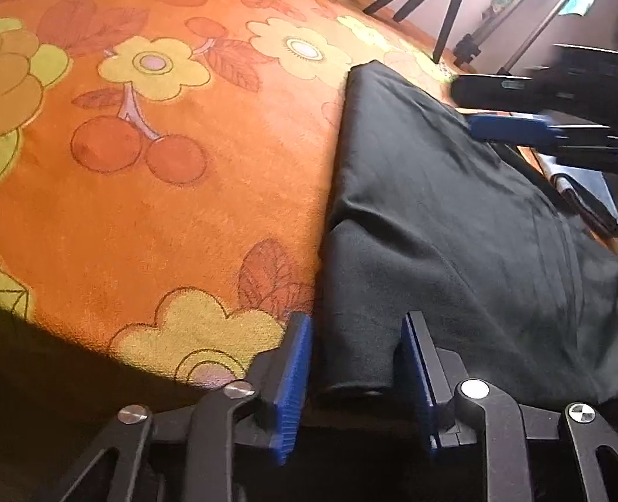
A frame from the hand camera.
depth reading for the point at (324, 132) (meters):
0.203
the point at (532, 360) to the point at (324, 132) dist (meters):
0.174
viewer distance to the point at (484, 86) (meters):
0.132
the point at (129, 13) distance to camera (meters):
0.185
